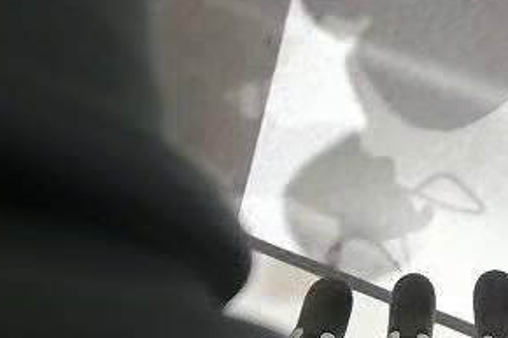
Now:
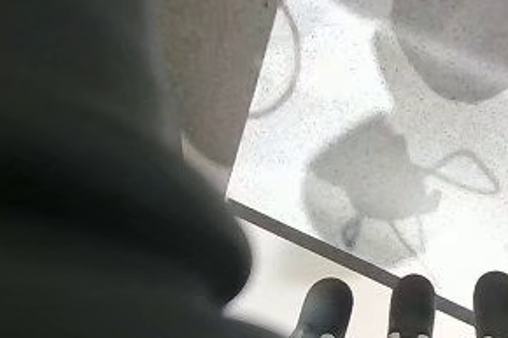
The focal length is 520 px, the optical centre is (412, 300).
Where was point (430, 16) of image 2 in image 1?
[431, 45]
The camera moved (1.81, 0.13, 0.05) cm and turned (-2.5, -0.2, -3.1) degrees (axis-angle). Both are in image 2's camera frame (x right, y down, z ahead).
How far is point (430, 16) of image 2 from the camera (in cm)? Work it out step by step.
In image 1: (431, 45)
Lens distortion: small
Without the rotation = (431, 45) rotated by (2.5, 0.2, 3.1) degrees = (448, 18)
Parallax in x = 448 - 430 = 18 px
Pixels from centre = 448 - 412 = 36 px
Depth = (focal length * move right - pixels from centre * move ahead) / parallax = (520 * 1.81 - 36 * 0.05) / 18 = (941.2 - 1.8) / 18 = 939.4 / 18 = 52.2 cm
